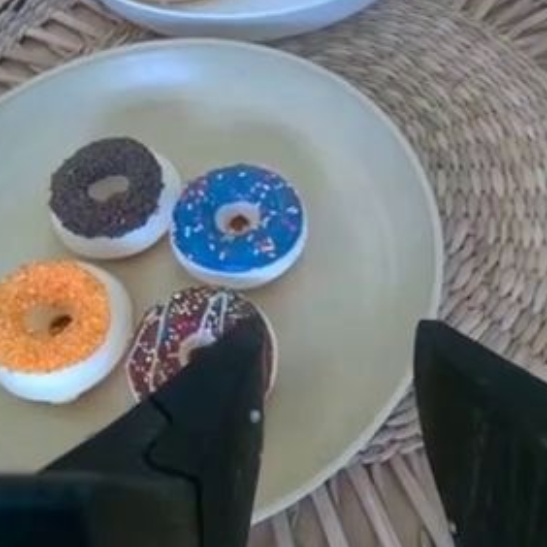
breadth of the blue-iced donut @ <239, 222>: 4.6 centimetres
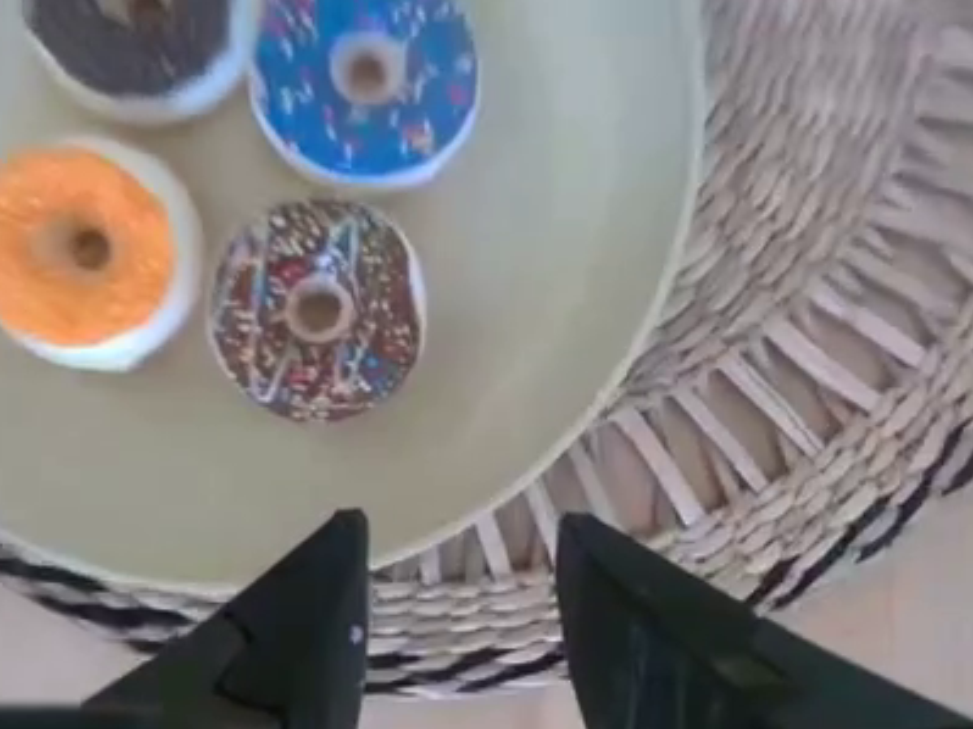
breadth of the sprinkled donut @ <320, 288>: 4.5 centimetres
